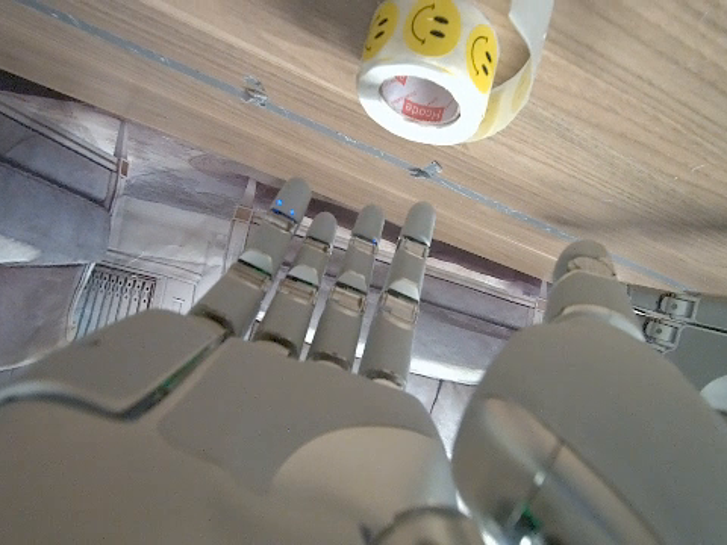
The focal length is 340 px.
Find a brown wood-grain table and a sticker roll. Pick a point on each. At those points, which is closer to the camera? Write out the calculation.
Brown wood-grain table: at (667, 152), depth ≈ 19.7 cm
Sticker roll: at (447, 68), depth ≈ 14.0 cm
Depths: 14.0 < 19.7
Answer: sticker roll
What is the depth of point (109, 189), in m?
0.517
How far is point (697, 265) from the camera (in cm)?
35.5
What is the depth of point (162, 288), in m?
0.528
